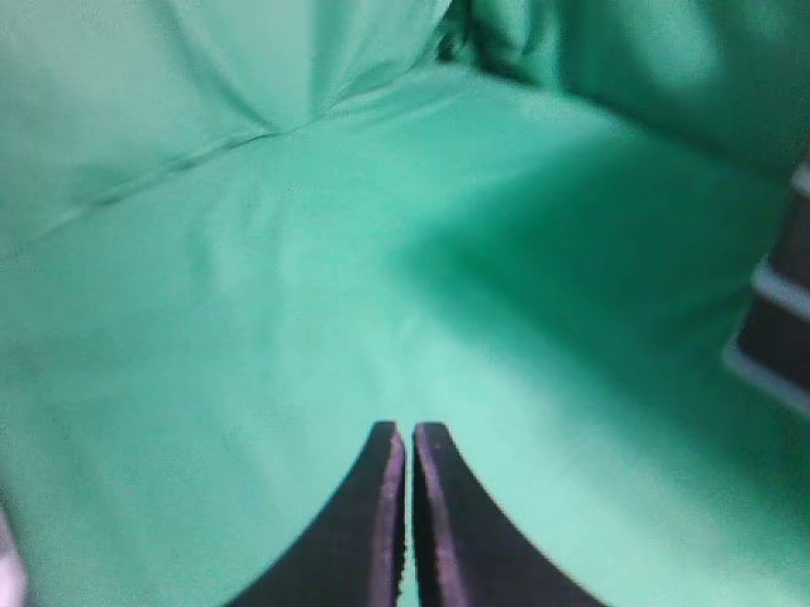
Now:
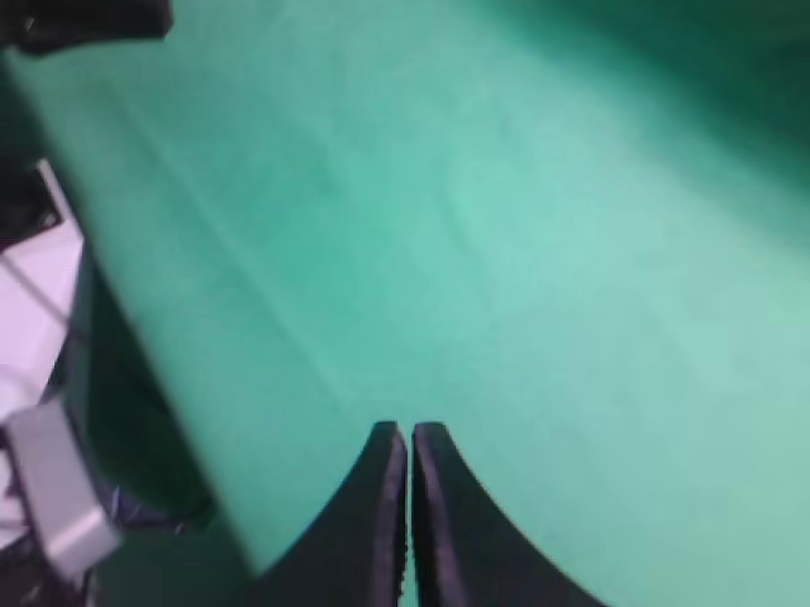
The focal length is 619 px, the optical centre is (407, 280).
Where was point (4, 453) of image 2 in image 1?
out of view
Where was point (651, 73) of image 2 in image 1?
[561, 351]
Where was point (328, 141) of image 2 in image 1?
[259, 450]
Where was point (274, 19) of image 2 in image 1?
[212, 298]
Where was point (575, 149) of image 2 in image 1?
[494, 446]
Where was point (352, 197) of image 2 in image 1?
[281, 523]
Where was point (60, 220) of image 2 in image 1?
out of view
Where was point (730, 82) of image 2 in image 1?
[633, 359]
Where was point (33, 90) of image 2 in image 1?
out of view
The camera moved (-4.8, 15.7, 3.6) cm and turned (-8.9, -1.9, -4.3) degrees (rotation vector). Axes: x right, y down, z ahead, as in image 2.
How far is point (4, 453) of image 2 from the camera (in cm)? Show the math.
Match in image 1: out of view, so can't triangulate
Depth by eye ≈ 35.2 cm
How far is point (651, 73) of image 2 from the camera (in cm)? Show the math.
Match in image 1: (561, 351)
Lens distortion: small
Corrected for the turn = (561, 351) rotated by (8.9, 1.9, 4.3) degrees = (580, 267)
Disparity in y = 267 - 73 = 194 px
Pixels from centre = 267 - 280 = -13 px
Depth = (focal length * move down - pixels from centre * move ahead) / disparity = (619 * 15.7 - (-13) * 3.6) / 194 = (9718.3 - (-46.8)) / 194 = 9765.1 / 194 = 50.3 cm
